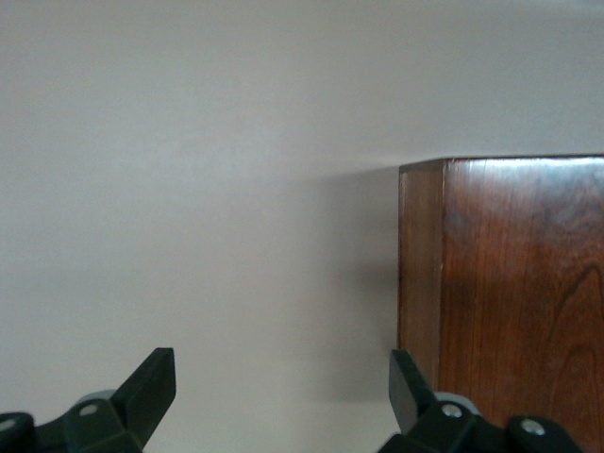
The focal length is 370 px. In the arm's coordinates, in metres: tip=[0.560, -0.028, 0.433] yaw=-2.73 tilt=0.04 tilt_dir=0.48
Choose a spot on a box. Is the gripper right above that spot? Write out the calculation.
Box: at (510, 292)
Going straight down, the gripper lands at: (310, 243)
Offset right in the picture ≈ 0.218 m
Offset up in the picture ≈ -0.029 m
Picture right, in the arm's axes = (cos(yaw), sin(yaw)) = (cos(-2.73), sin(-2.73)) = (-0.916, -0.400)
Picture up, in the arm's axes = (-sin(yaw), cos(yaw)) = (0.400, -0.916)
Move = offset right × picture right + offset up × picture up = 0.218 × (-0.916, -0.400) + (-0.029) × (0.400, -0.916) = (-0.211, -0.061) m
Goal = tip + move = (0.560, -0.028) + (-0.211, -0.061) = (0.349, -0.089) m
Length of the move = √((-0.211)² + (-0.061)²) = 0.220 m
Lined up (within 0.02 m)? 0.220 ≥ 0.02, so no
